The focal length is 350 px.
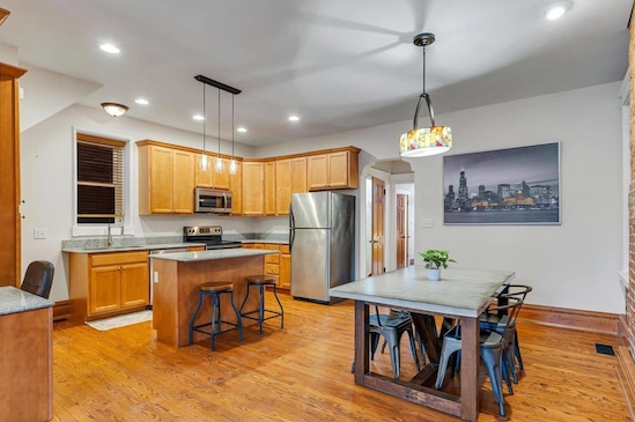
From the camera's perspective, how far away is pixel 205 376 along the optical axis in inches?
110

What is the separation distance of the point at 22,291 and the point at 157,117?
11.1 ft

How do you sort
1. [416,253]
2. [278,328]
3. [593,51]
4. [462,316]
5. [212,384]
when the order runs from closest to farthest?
[462,316], [212,384], [593,51], [278,328], [416,253]

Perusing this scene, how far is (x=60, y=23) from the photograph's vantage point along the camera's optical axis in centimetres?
274

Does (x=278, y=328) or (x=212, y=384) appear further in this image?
(x=278, y=328)

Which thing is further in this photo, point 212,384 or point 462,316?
point 212,384

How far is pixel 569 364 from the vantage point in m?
2.98

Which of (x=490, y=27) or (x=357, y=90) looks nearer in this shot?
(x=490, y=27)

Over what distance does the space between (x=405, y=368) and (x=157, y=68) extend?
143 inches

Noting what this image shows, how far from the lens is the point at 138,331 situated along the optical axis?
391 centimetres

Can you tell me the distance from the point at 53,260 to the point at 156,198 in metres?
1.48

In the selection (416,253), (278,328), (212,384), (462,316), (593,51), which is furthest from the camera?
(416,253)

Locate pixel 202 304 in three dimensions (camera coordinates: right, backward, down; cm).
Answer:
(-122, -373, 100)

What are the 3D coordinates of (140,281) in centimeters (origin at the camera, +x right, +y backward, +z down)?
(-238, -471, 95)

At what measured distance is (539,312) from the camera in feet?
13.7

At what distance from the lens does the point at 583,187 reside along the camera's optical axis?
4000 millimetres

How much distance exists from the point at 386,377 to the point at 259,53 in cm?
291

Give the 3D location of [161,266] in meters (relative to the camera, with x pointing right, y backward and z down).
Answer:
(-1.62, -3.64, 0.58)

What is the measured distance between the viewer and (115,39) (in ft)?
9.71

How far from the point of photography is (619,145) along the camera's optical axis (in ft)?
12.6

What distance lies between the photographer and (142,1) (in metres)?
2.46

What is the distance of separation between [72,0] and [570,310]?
549 cm

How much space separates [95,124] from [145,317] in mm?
2689
